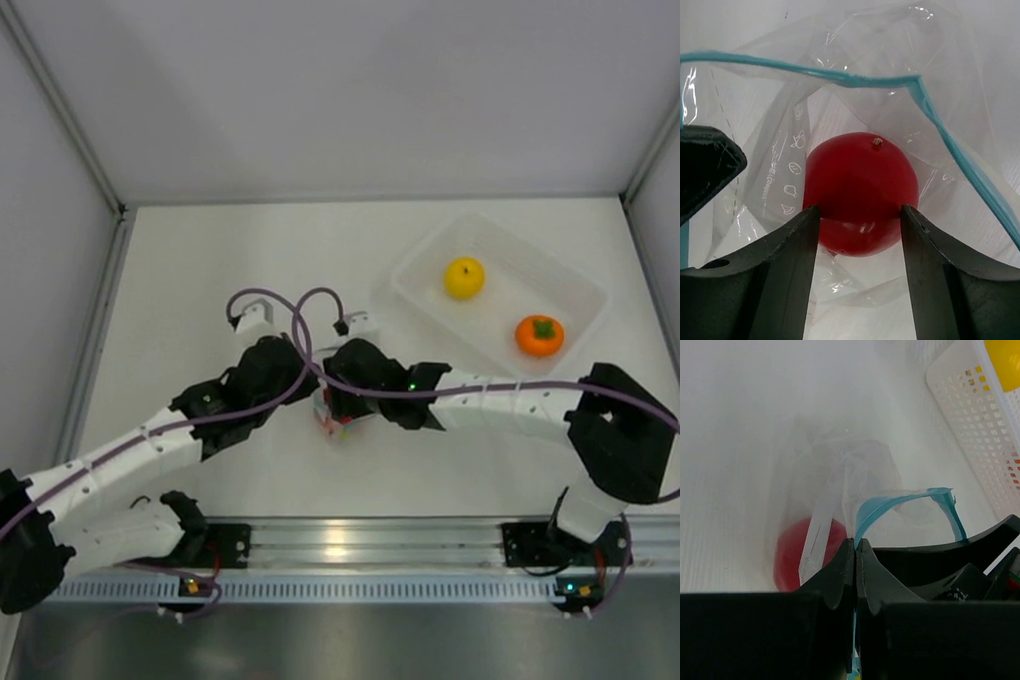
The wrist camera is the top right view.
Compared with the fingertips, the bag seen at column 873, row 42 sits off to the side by 0.4 inches right.
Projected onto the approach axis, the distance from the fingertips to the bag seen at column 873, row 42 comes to 4.8 inches.
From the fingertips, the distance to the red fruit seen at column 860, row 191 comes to 0.5 inches.
